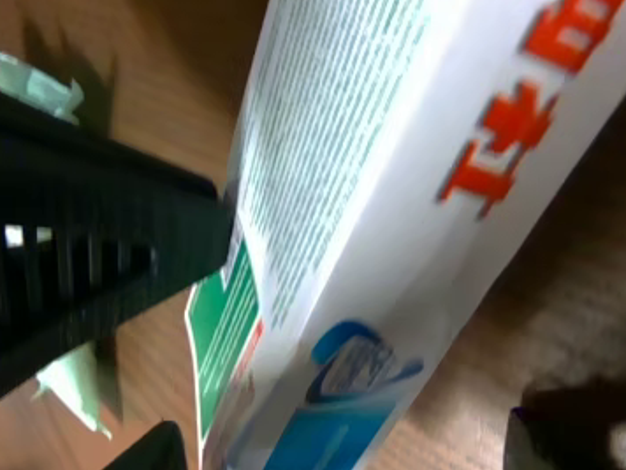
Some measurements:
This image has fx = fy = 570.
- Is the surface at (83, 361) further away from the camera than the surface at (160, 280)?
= yes
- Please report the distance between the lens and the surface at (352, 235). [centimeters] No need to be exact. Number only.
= 7
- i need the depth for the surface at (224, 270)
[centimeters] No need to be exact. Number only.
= 11
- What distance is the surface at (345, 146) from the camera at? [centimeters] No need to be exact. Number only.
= 7
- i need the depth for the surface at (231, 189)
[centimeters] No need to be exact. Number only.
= 11
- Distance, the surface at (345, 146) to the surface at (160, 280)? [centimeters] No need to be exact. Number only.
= 5
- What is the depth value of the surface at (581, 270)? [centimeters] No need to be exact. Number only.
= 8
